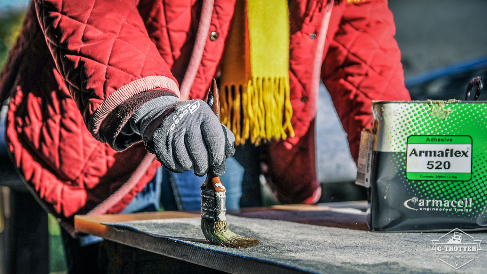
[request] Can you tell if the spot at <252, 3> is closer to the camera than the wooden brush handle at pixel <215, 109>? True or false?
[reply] false
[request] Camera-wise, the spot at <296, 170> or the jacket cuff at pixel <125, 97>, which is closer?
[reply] the jacket cuff at pixel <125, 97>
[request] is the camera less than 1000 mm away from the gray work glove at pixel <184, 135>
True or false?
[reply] true
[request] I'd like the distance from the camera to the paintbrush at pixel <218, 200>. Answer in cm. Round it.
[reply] 76 cm
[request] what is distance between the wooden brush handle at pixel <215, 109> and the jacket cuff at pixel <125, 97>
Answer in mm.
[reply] 138 mm
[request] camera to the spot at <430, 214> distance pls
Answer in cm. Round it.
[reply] 86 cm
